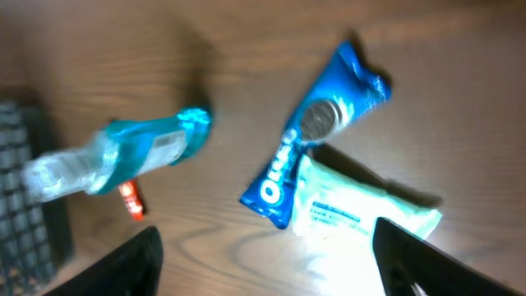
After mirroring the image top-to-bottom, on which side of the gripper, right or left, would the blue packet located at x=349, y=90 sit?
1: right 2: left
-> 1
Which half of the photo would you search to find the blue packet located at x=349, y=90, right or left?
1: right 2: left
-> 1
